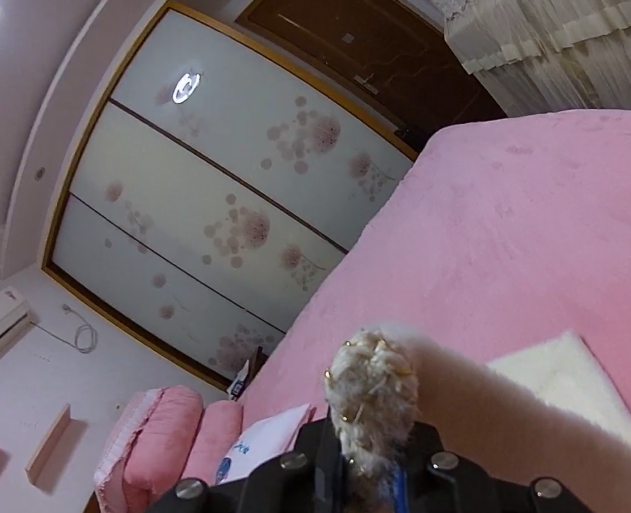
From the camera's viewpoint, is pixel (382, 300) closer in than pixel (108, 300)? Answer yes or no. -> Yes
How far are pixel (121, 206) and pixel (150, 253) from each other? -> ~0.39 meters
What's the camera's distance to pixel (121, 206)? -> ~2.00 meters
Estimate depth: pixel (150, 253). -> ~2.10 meters
